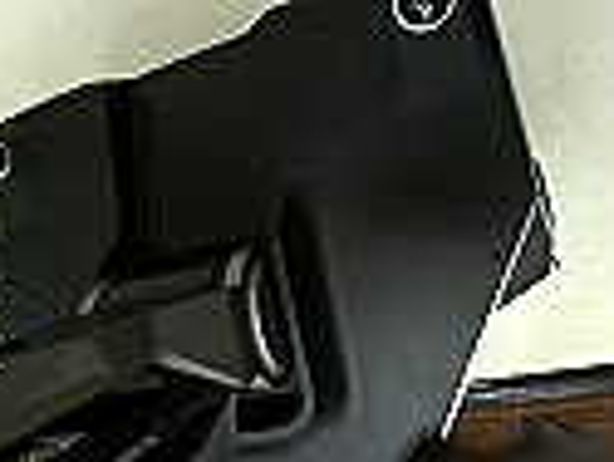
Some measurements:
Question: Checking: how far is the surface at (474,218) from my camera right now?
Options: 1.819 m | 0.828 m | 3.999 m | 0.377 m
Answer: 0.377 m

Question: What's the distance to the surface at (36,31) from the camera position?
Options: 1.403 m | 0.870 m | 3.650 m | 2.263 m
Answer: 0.870 m

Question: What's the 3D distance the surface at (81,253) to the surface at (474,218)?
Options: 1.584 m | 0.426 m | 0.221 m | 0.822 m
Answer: 0.426 m

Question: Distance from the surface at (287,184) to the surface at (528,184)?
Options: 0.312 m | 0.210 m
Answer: 0.210 m

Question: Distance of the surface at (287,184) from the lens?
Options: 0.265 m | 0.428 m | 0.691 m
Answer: 0.428 m

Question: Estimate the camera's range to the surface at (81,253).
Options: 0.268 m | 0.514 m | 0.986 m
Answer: 0.514 m

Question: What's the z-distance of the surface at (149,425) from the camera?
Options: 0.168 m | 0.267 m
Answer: 0.267 m

